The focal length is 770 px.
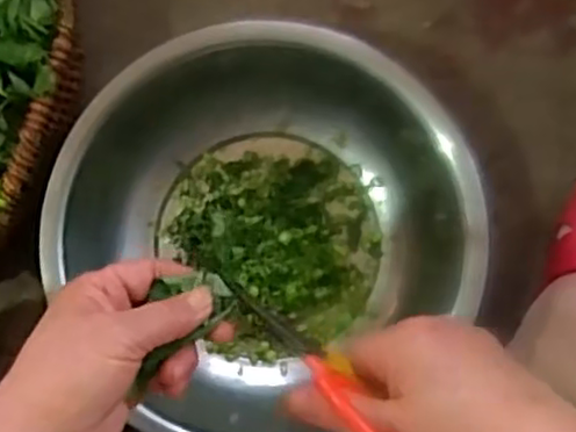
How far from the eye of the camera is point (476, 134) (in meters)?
0.738

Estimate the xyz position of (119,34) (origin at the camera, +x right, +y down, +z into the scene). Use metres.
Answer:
(-0.163, -0.176, 0.741)

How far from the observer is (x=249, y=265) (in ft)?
2.294

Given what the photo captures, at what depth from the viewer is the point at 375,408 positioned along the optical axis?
13.87 inches

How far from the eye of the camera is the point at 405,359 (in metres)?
0.353

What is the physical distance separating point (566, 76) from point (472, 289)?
0.245 meters

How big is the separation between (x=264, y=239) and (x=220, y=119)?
13.7cm

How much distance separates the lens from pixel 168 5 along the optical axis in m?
0.758

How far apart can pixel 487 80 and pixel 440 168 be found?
0.143m

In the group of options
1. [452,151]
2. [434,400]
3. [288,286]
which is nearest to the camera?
[434,400]

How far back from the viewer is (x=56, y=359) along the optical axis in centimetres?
33.4

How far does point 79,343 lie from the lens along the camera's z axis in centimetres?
33.8

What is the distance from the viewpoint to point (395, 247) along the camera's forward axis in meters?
0.700

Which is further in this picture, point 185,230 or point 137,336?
point 185,230

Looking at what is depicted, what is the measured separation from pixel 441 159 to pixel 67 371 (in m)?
0.402

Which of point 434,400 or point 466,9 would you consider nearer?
point 434,400

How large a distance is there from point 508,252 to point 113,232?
36.3 cm

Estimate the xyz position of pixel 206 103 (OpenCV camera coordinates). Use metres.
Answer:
(-0.080, -0.109, 0.748)

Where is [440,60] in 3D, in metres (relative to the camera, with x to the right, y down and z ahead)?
(0.146, -0.149, 0.747)

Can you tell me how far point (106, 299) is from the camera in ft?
1.224

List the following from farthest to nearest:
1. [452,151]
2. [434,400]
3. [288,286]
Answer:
[288,286] → [452,151] → [434,400]

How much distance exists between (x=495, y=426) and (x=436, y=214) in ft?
1.118
